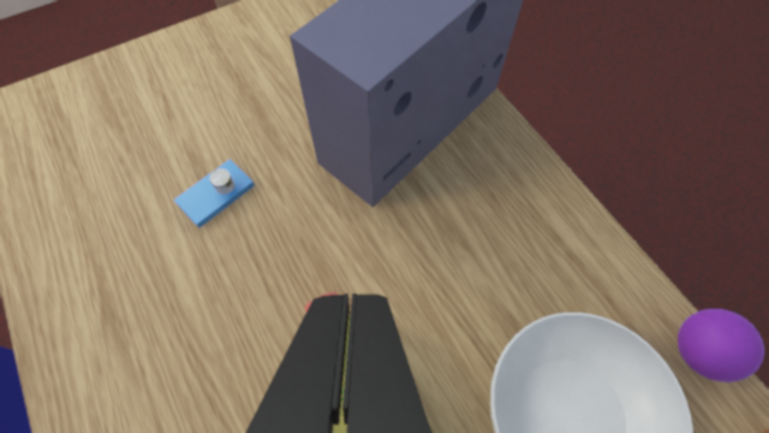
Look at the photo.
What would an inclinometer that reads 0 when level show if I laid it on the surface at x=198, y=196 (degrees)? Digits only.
0
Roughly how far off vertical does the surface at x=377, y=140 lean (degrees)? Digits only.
0
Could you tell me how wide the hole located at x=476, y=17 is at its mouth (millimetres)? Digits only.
26
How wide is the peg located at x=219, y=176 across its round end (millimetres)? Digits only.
19
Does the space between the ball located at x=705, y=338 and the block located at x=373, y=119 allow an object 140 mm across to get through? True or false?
True.
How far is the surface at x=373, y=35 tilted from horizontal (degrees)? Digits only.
0
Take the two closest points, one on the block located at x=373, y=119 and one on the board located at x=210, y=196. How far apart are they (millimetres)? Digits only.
67
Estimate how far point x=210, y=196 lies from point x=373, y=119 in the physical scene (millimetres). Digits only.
204
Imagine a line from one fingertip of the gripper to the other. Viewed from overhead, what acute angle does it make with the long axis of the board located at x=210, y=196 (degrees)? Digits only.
44
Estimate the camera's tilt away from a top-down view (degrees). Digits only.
27
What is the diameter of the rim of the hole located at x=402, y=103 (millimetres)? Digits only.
22
